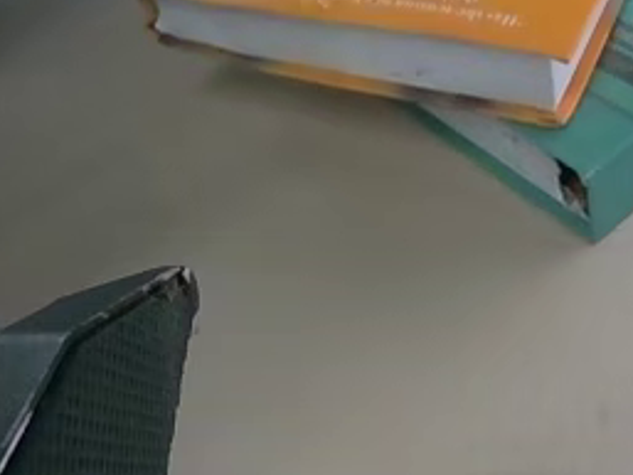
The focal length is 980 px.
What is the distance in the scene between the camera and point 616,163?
0.933 ft

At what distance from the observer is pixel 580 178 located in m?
0.284

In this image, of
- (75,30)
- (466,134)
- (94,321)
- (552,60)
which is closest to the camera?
(94,321)

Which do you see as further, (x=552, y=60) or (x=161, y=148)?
(x=161, y=148)

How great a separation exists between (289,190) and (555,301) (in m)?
0.109

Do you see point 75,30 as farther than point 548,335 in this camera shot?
Yes

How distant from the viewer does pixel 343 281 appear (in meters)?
0.319

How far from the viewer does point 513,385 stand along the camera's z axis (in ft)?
0.908

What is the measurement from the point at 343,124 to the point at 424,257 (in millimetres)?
76

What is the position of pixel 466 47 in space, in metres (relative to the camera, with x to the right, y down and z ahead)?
(0.045, -0.057, 0.288)

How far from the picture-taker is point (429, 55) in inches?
11.79

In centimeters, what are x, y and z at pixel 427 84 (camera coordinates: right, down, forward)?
(3.6, -4.9, 31.0)

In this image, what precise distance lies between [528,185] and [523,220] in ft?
0.048

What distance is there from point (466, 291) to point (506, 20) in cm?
8.5

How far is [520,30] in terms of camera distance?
28.3cm

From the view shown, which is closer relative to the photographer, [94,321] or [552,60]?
[94,321]

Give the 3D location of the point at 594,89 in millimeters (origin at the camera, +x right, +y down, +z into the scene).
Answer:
(89, -47, 301)

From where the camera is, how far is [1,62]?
0.437 meters

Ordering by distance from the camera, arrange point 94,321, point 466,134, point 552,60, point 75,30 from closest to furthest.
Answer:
point 94,321
point 552,60
point 466,134
point 75,30

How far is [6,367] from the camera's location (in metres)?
0.077

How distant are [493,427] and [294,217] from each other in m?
0.110

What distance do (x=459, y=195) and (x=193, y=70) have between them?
0.138m

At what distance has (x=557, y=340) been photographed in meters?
0.282
